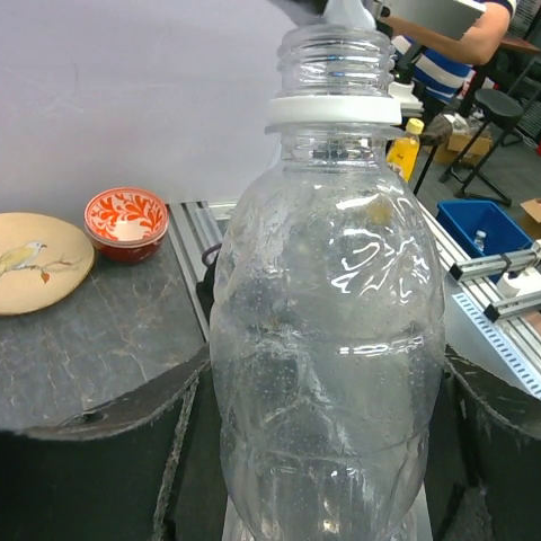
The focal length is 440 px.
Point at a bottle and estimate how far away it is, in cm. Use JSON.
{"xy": [328, 329], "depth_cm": 8.3}
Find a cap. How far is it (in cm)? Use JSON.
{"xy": [415, 126], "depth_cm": 84.0}
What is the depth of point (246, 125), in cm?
77.6
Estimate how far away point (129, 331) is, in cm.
60.4
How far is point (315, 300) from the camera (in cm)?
8.3
